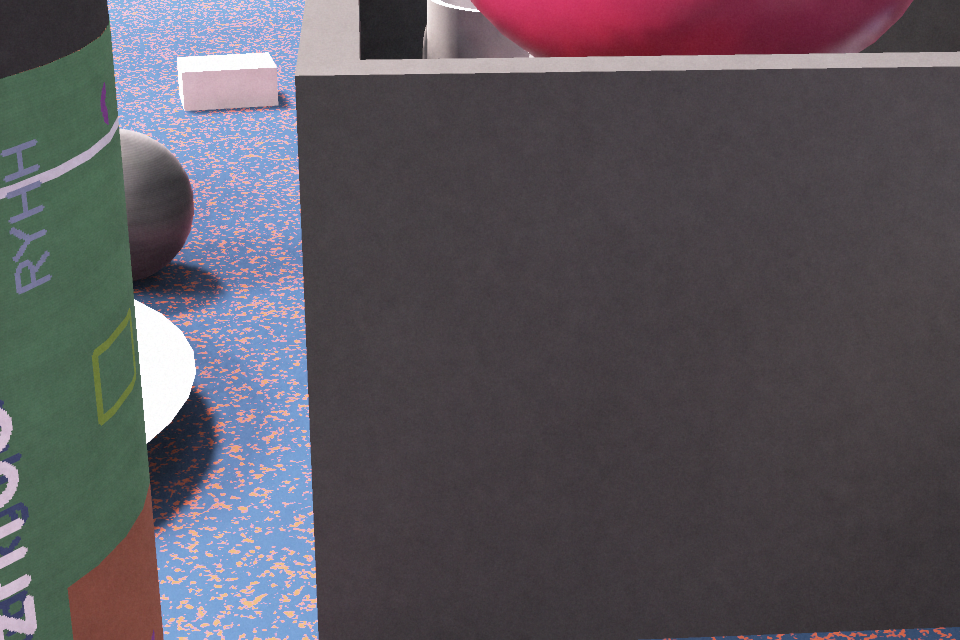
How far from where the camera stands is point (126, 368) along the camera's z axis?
181mm

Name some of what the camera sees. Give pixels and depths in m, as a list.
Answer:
- block [227,81]: 0.709 m

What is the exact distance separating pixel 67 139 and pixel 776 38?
0.267 meters

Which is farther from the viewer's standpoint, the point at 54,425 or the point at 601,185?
the point at 601,185

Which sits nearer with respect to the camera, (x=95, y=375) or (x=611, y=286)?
(x=95, y=375)

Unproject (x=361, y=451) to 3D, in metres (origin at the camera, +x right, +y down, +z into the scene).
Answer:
(-0.023, 0.025, 0.305)

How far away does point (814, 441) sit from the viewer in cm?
31.2

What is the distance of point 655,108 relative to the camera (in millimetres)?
283

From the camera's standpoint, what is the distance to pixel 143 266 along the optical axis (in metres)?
0.498

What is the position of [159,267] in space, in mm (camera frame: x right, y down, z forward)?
(-103, -17, 505)

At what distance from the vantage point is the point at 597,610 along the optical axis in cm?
32.3

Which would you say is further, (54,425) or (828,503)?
(828,503)

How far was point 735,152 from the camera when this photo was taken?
28.7cm

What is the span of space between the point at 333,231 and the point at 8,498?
0.429 feet

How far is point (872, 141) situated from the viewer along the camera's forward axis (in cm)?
28.9

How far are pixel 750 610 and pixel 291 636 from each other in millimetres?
95

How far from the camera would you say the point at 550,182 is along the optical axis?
0.941 feet

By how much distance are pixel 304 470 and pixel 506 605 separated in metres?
0.091
